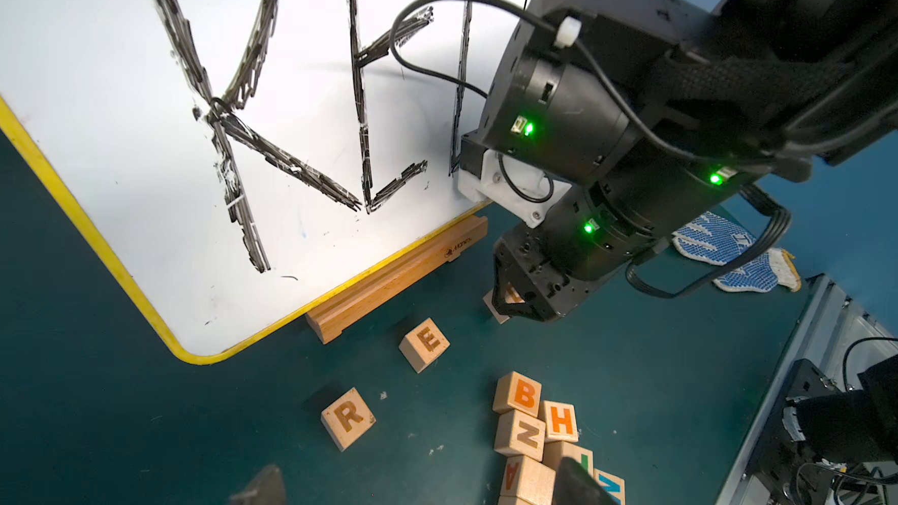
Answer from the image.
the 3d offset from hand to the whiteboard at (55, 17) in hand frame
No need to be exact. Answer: 13 cm left; 11 cm up; 8 cm forward
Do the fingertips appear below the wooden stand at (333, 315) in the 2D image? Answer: yes
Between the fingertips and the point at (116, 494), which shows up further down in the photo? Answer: the point at (116, 494)
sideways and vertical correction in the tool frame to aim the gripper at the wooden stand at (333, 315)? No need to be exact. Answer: 6 cm left; 6 cm down
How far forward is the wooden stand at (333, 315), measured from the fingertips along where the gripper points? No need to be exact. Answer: 15 cm
